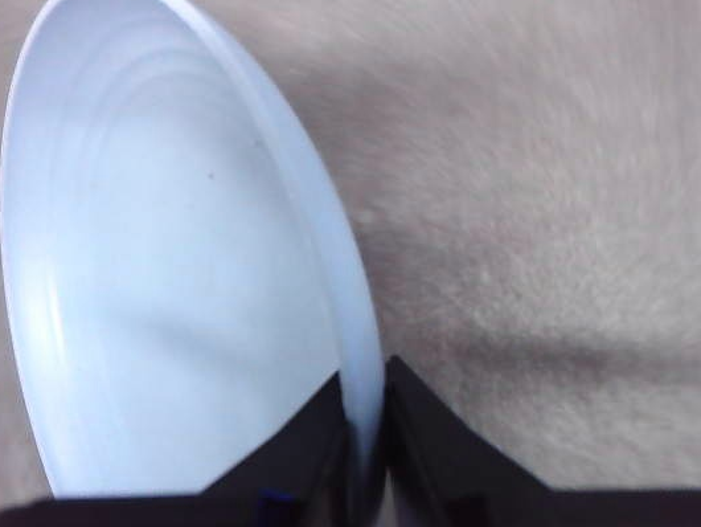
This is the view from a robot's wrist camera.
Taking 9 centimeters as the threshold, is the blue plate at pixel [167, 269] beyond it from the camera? Yes
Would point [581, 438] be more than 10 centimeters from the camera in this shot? Yes
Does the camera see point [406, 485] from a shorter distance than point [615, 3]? Yes
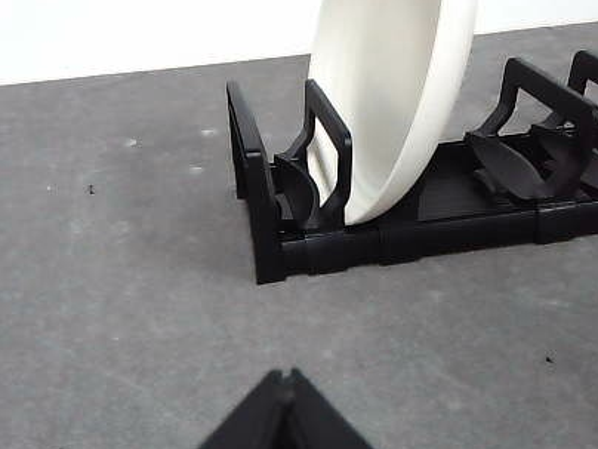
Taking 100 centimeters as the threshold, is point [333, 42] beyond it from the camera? No
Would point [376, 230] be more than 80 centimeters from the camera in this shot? No
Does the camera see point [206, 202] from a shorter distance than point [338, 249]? No
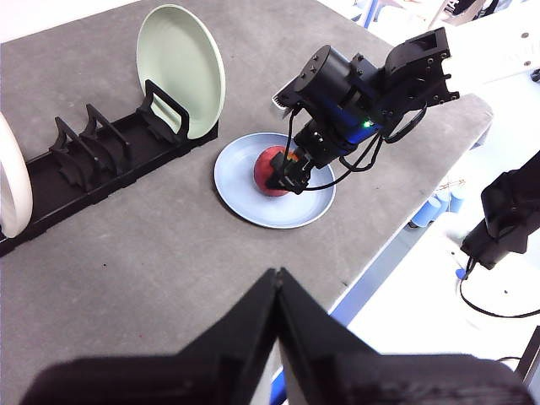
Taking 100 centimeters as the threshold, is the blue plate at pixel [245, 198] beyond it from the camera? No
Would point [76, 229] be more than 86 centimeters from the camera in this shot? No
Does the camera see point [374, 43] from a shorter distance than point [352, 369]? No
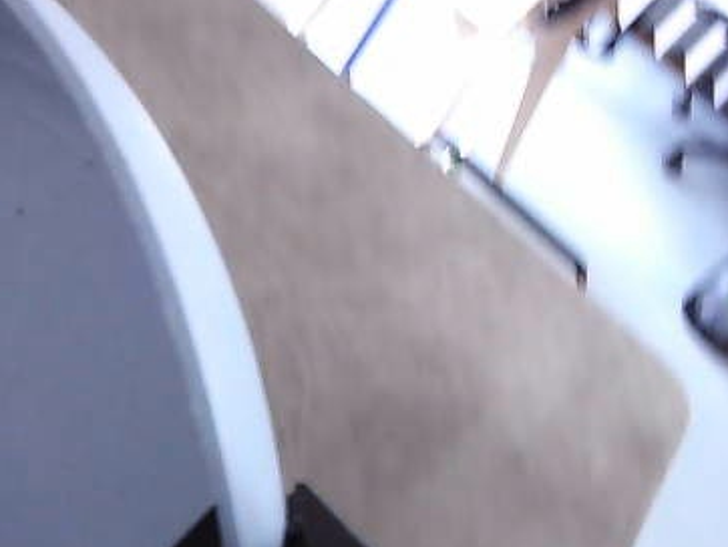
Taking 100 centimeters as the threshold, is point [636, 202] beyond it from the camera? Yes
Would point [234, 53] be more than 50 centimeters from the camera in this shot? Yes
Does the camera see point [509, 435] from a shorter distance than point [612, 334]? Yes
